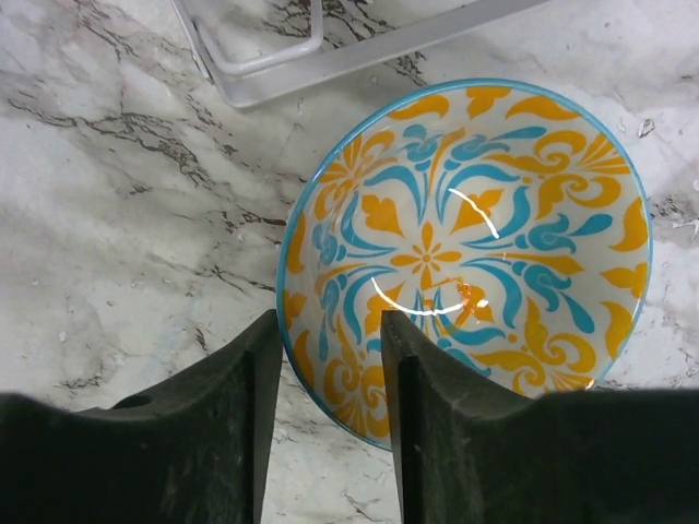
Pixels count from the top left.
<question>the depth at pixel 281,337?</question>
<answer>5.2 inches</answer>
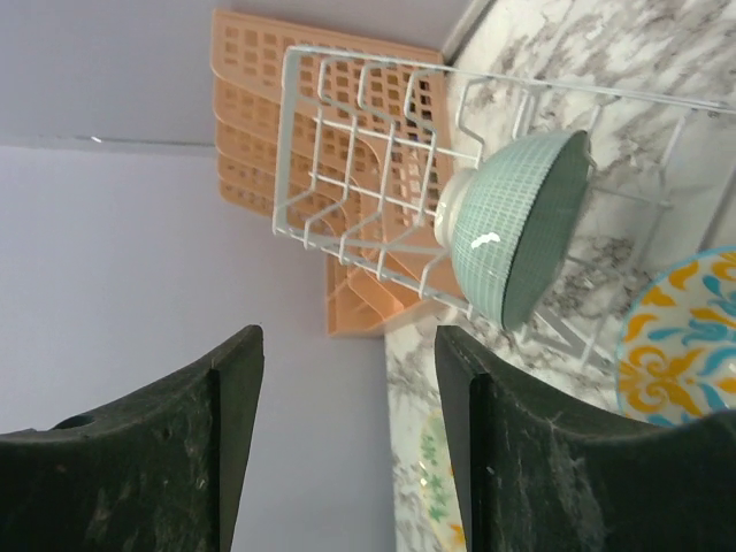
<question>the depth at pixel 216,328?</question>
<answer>28.4 inches</answer>
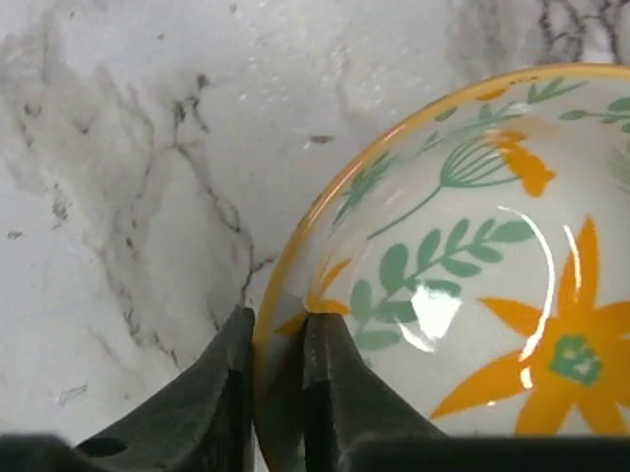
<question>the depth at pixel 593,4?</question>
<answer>6.9 inches</answer>
